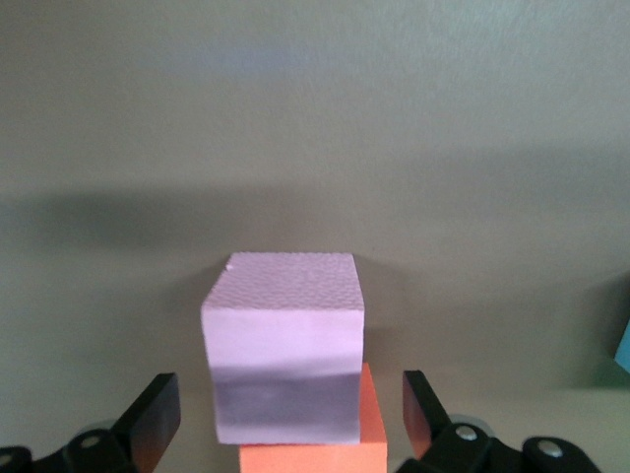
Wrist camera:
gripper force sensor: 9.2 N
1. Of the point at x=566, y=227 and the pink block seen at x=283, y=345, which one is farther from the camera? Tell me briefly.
That's the point at x=566, y=227.
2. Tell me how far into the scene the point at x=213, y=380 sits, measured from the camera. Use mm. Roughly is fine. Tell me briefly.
144 mm, roughly.
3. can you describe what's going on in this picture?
a pale pinkish-purple block sits on or over an orange one, between two black gripper fingers. a bit of a blue block peeks in at the right edge. everything is on a plain greyish surface with soft shadows.
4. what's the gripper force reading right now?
9.2 N
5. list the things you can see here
pink block, orange block, part of a blue block, two black gripper fingers
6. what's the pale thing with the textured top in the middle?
a foam block
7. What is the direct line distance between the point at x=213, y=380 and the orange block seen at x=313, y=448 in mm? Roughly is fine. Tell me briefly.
It's about 50 mm.
